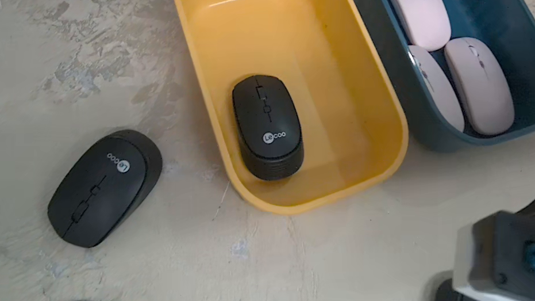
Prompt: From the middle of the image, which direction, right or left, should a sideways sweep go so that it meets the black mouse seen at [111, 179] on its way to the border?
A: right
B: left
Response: B

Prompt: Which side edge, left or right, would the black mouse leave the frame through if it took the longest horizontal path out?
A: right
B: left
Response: A

